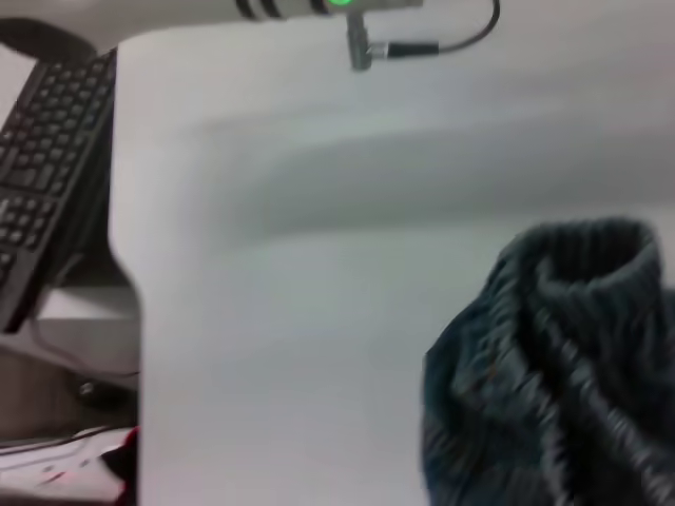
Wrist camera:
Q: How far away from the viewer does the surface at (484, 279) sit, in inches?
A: Approx. 13.1 in
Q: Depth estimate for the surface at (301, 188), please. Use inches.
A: Approx. 15.0 in
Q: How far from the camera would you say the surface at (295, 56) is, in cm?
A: Approx. 42.3 cm
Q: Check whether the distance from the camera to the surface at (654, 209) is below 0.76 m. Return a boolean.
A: True
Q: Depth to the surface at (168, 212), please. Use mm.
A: Approx. 397 mm
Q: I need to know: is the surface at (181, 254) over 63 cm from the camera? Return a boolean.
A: False
